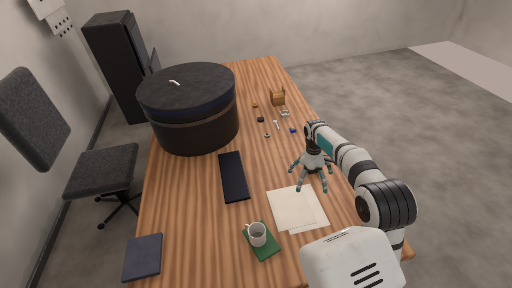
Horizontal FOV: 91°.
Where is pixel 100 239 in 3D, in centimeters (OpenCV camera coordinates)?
(-138.0, 84.7, 222.6)

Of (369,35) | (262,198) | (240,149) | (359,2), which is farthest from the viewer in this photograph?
(369,35)

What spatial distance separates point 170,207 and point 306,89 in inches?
117.85

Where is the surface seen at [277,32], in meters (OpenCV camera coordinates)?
(0.353, -1.831, 4.120)

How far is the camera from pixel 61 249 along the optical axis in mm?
2180

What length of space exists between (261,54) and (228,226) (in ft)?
11.574

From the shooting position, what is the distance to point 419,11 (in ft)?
14.490

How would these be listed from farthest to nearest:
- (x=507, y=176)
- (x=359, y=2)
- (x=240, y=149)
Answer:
(x=359, y=2) → (x=507, y=176) → (x=240, y=149)

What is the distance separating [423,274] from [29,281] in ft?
9.698

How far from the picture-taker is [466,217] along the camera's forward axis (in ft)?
7.038

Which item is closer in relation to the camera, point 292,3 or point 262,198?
point 262,198

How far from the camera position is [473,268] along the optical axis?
6.048ft

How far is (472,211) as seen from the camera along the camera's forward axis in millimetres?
2183

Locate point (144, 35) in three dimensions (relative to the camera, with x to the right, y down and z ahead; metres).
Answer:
(-1.657, -1.612, 3.729)

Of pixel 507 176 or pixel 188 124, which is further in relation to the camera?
pixel 507 176

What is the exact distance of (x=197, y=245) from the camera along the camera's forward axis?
4.368ft

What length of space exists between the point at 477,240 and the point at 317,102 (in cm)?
229.8

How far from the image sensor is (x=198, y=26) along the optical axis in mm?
3808

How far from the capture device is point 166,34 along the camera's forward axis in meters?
3.784

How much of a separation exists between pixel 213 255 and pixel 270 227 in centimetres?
33.2

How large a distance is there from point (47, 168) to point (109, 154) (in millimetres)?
512

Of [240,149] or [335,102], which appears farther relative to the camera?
[335,102]

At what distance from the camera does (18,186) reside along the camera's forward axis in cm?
208.1
